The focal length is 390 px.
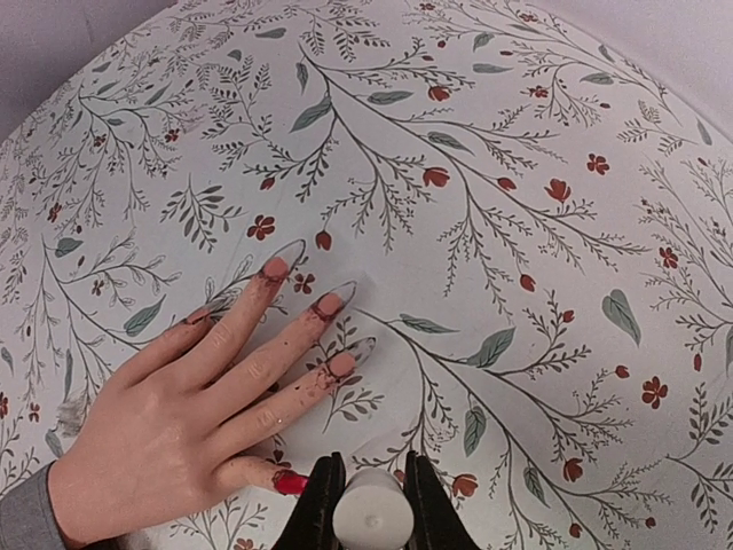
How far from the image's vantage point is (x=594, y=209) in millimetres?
201

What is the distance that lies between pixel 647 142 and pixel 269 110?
0.273 meters

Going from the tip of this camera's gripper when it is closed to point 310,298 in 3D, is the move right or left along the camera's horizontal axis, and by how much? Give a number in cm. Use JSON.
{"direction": "left", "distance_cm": 3.1}

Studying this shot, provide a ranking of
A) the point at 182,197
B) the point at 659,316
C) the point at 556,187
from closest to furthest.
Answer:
the point at 659,316 < the point at 556,187 < the point at 182,197

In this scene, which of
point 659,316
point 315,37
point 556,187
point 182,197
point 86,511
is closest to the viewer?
point 86,511

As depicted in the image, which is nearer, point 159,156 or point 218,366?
point 218,366

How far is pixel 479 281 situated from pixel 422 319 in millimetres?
35

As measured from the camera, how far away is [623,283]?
18.2 cm

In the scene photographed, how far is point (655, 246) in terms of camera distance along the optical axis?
18.8cm

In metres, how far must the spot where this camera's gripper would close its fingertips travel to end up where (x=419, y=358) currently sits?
0.092

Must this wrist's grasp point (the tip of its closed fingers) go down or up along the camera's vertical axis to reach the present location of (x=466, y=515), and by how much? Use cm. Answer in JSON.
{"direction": "down", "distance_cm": 5.7}

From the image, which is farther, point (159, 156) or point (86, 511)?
point (159, 156)

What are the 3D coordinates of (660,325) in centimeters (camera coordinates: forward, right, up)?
(17.0, 15.9, -2.9)

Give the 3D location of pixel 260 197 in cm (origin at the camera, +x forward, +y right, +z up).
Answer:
(22.8, -6.5, 4.6)

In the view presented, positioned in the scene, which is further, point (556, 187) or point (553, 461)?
point (556, 187)

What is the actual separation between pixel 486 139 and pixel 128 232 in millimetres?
244

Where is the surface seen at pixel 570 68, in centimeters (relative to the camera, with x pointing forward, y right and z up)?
(25.0, 16.0, 16.1)

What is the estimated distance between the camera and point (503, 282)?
7.52 inches

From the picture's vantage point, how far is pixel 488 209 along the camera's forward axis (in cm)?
20.8

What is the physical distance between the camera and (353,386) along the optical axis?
18.0 cm

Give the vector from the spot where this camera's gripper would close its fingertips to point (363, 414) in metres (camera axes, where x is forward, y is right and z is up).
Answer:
(0.081, -0.003, -0.014)

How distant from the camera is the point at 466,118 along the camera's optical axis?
0.775 feet

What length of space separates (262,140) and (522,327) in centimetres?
19.9

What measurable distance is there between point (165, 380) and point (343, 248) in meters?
0.113

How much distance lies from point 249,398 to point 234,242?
9.6cm

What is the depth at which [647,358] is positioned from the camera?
0.542ft

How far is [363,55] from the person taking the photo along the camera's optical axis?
0.273 meters
